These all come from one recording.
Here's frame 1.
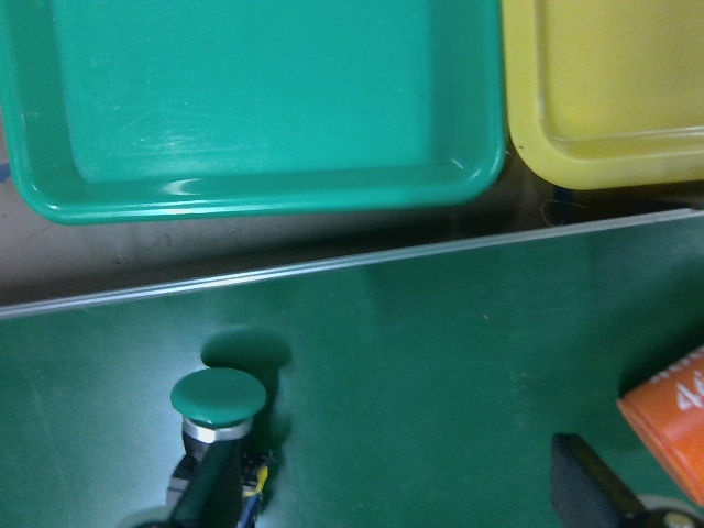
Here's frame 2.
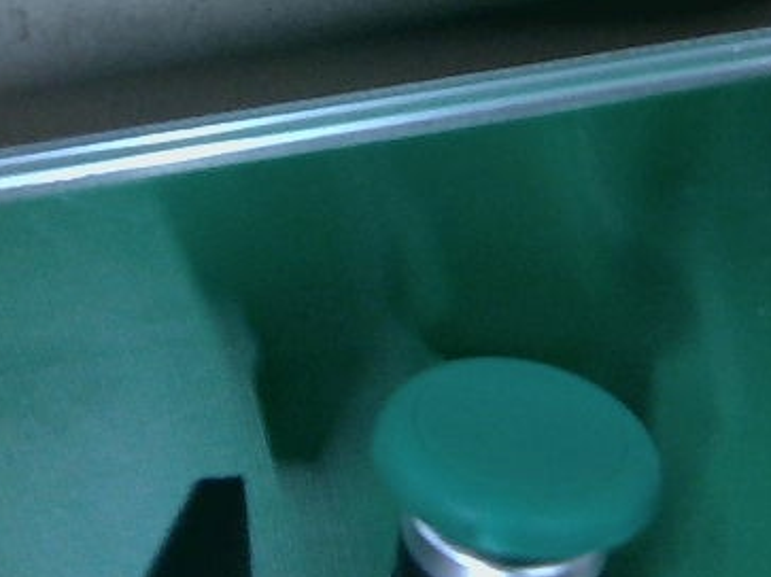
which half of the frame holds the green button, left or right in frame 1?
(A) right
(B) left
(B)
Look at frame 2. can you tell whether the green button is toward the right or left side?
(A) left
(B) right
(B)
